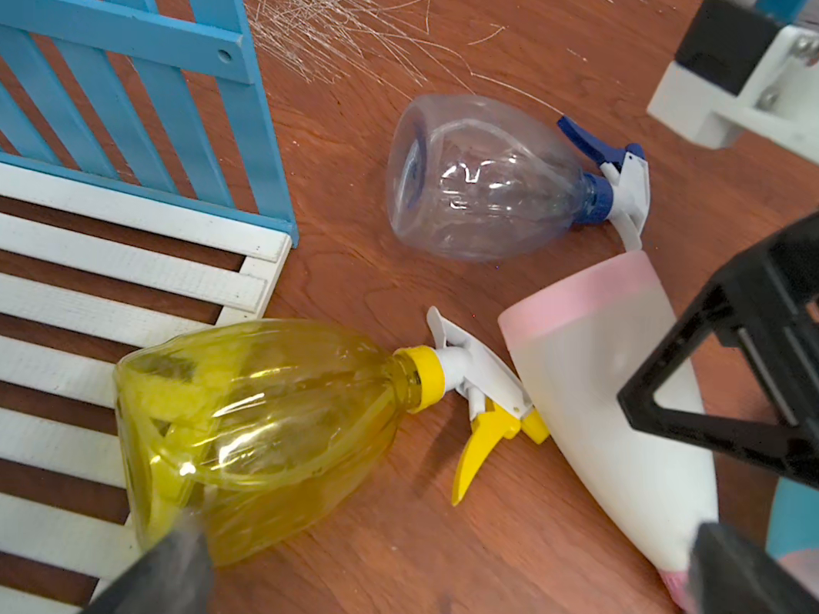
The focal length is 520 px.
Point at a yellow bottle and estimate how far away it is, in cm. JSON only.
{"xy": [255, 422], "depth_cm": 19.8}
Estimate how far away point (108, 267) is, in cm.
29.8
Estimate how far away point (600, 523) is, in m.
0.28
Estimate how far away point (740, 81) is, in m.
0.19
